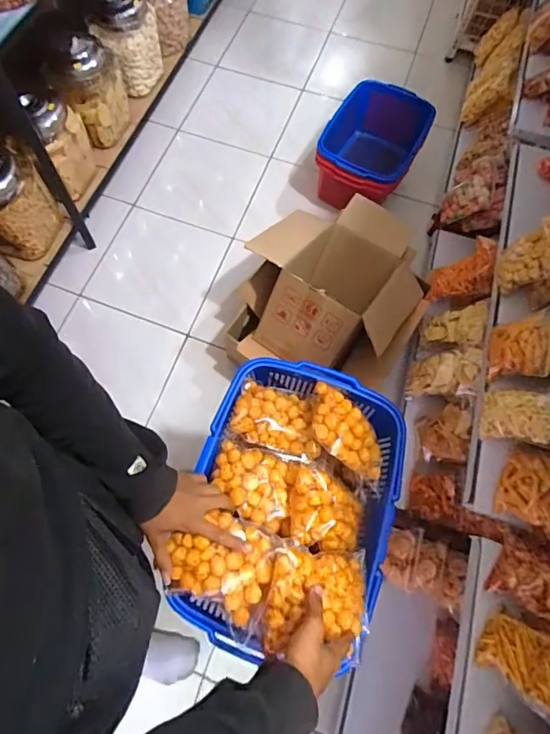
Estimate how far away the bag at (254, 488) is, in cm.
70.8
